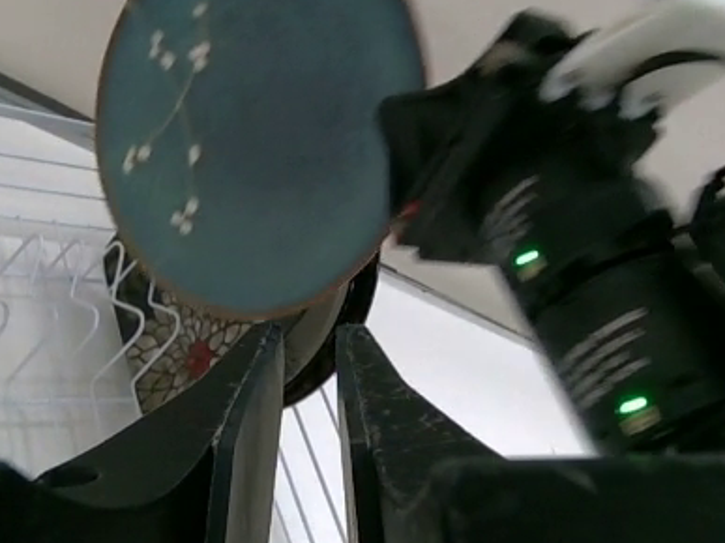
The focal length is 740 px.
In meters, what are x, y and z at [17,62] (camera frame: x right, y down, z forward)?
(-0.331, -0.200, 0.684)

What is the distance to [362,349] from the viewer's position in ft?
0.41

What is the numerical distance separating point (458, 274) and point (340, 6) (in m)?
0.59

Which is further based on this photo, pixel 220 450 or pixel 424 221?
pixel 424 221

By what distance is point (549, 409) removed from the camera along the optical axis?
86.8 cm

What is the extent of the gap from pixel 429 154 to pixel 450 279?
621 mm

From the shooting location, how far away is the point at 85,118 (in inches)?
28.77

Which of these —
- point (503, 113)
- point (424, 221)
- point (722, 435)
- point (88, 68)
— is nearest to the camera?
point (722, 435)

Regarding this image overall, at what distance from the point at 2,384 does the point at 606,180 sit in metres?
0.43

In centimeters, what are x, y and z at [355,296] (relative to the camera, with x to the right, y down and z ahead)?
(-0.5, 1.6, 48.6)

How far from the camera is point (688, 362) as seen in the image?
19.3 centimetres

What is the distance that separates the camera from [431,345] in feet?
2.69

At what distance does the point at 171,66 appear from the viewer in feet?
1.29

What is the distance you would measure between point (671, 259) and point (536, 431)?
65.0 centimetres

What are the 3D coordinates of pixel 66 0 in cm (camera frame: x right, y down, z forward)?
(-27.0, -24.7, 64.9)

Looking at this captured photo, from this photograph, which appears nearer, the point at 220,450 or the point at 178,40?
the point at 220,450

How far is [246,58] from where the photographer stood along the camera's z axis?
0.38 m

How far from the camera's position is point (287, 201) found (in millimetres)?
373

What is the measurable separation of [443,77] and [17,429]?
0.50m

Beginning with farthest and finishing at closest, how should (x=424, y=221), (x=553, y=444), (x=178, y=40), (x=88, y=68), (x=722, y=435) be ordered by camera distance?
1. (x=553, y=444)
2. (x=88, y=68)
3. (x=178, y=40)
4. (x=424, y=221)
5. (x=722, y=435)

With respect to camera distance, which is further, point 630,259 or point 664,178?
point 664,178

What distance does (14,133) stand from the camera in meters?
0.66

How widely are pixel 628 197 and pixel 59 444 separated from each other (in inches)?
16.35
